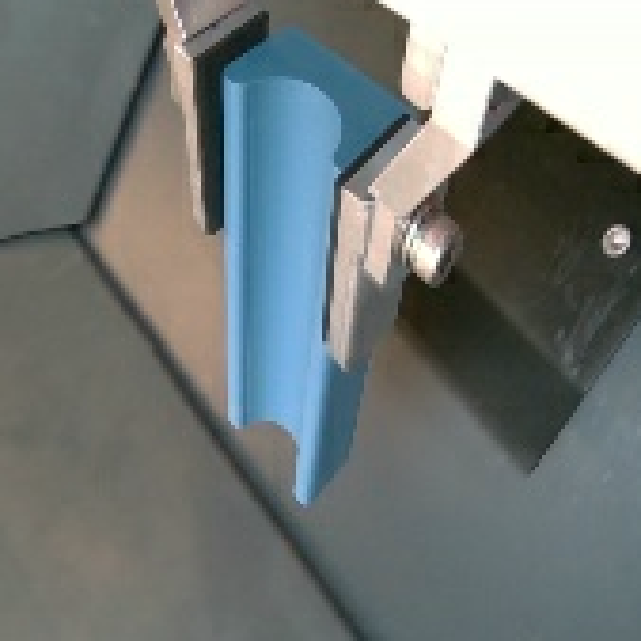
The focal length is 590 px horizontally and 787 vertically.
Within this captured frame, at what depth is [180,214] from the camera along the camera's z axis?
14.84 inches

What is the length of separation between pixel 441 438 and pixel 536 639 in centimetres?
8.3

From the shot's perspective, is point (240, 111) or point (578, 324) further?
point (578, 324)

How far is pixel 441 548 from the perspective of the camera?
11.96 inches

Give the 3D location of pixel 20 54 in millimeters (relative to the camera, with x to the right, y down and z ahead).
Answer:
(-189, -126, 365)

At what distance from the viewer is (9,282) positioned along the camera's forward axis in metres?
0.396

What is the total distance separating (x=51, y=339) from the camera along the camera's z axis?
0.379 metres

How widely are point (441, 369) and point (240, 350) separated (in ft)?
0.392

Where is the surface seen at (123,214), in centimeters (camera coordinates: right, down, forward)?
(-13.5, -5.5, 39.9)

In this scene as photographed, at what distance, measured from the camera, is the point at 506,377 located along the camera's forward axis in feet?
0.873

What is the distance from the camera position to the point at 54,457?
1.130 ft

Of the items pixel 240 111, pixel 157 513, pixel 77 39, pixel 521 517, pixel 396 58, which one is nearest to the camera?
pixel 240 111

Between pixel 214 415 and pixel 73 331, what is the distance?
0.106 metres

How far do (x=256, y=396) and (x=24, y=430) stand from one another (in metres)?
0.233

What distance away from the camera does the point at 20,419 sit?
1.159ft

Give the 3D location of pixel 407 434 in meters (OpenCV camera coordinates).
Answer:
(0.045, 0.045, 0.311)

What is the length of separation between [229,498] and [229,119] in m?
0.239

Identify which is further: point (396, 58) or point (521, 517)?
point (396, 58)

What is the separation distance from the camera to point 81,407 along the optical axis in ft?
1.179

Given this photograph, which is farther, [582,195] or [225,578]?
[225,578]

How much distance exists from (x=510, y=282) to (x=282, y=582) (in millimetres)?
168

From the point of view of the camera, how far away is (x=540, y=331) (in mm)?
276

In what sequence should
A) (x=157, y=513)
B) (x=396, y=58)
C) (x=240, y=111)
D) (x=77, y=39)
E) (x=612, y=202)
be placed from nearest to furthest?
(x=240, y=111) < (x=612, y=202) < (x=396, y=58) < (x=157, y=513) < (x=77, y=39)
